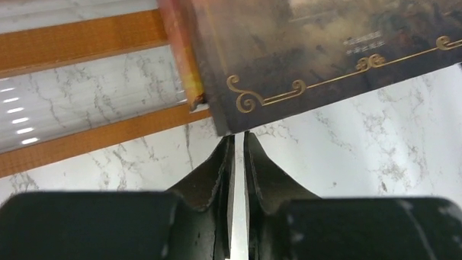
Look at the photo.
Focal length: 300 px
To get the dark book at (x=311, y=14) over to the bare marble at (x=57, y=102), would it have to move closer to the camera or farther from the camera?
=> Farther.
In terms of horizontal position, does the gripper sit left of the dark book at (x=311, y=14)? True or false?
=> True.
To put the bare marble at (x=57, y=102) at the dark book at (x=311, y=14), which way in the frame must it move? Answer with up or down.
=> Up.
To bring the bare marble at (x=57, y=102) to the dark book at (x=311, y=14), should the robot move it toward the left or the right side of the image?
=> Right.
